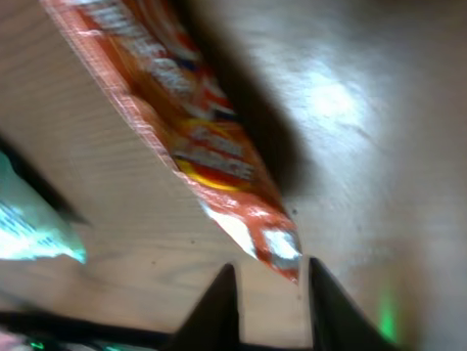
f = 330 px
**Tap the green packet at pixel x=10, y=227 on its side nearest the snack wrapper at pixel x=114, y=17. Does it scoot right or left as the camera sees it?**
left

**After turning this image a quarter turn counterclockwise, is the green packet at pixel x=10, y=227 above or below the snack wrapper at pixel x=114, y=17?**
below

